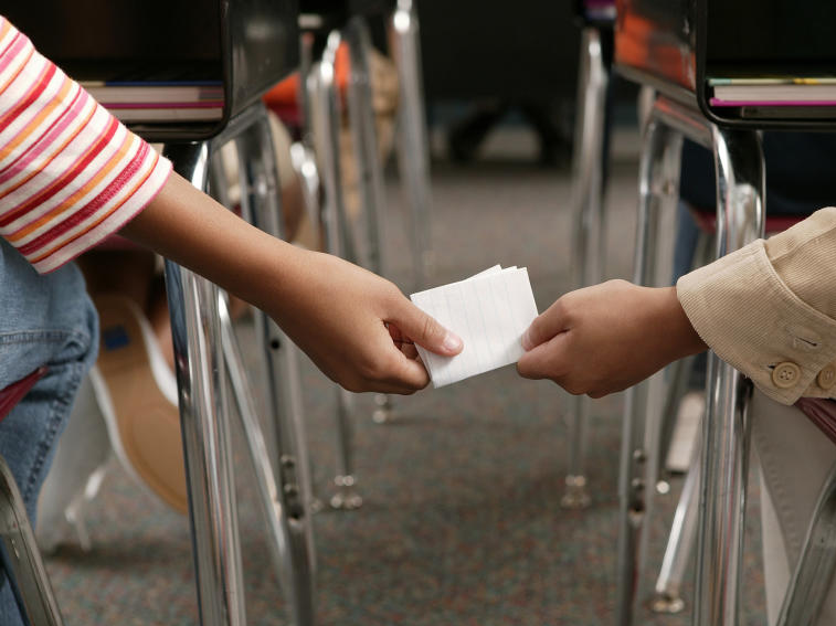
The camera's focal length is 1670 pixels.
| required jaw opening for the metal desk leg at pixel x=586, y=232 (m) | 0.03 |
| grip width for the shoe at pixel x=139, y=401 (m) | 0.07 |
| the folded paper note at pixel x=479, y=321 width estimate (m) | 0.09 |
